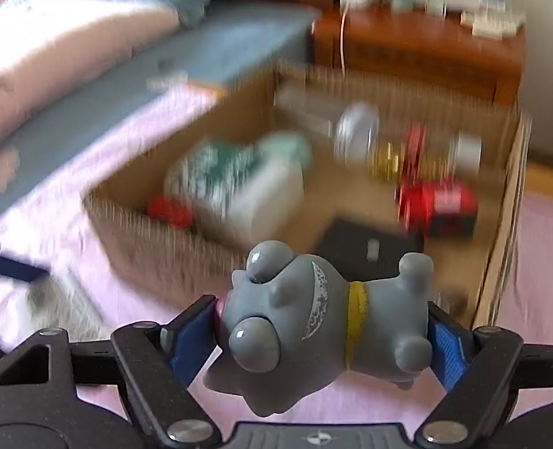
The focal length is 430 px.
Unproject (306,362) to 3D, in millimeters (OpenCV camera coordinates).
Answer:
(7, 36, 109)

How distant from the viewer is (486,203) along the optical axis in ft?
1.060

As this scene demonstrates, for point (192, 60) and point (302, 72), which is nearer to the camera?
point (302, 72)

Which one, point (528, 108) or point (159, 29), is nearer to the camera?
point (159, 29)

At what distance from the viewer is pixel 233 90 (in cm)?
37.3

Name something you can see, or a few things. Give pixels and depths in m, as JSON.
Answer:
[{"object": "grey toy", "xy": [328, 319], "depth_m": 0.111}, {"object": "cardboard box", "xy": [502, 249], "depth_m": 0.214}]

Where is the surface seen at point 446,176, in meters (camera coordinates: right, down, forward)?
(0.132, -0.037, 0.319)

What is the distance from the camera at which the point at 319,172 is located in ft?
1.221

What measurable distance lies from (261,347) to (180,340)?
0.020m

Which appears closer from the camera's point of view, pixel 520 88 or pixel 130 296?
pixel 130 296

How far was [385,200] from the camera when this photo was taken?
1.113ft

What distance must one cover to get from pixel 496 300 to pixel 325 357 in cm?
11.7

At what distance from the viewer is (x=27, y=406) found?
5.9 centimetres

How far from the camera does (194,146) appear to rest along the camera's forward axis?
34.9 centimetres

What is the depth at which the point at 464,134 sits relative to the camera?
0.352m

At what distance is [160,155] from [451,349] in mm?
270

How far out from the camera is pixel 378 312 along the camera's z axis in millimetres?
112

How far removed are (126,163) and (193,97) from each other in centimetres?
25.8
